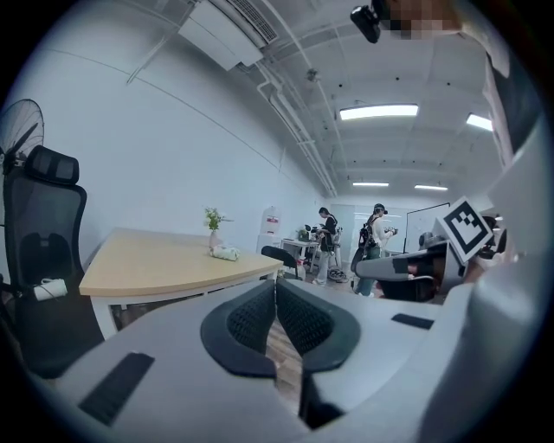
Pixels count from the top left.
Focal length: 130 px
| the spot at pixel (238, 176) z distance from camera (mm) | 1710 |
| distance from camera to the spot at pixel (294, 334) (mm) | 77 |
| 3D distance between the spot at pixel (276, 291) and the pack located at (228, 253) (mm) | 695 |
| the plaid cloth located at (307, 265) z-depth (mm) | No plaid cloth visible |
